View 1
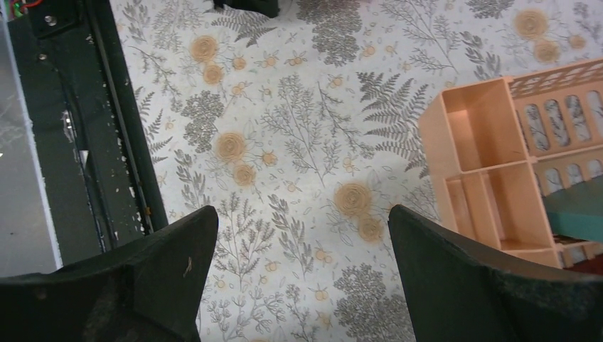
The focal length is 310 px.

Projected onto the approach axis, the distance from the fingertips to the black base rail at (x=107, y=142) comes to 22.3 cm.
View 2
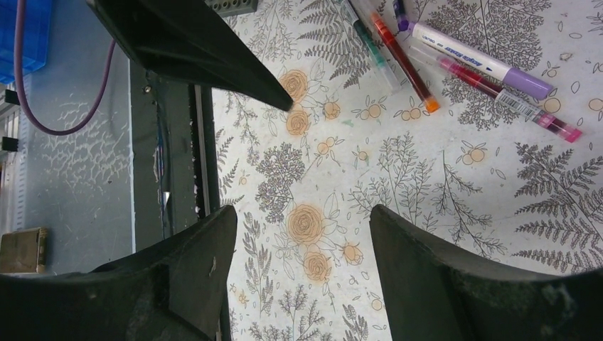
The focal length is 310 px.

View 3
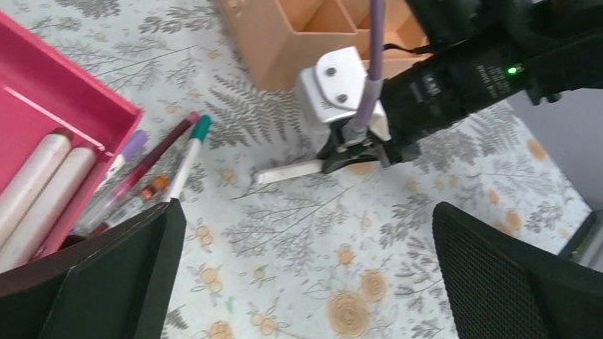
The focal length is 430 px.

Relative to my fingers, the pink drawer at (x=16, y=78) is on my left.
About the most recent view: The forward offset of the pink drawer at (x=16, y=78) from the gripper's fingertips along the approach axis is 8.8 cm.
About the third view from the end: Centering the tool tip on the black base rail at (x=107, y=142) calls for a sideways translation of 27.3 cm left.
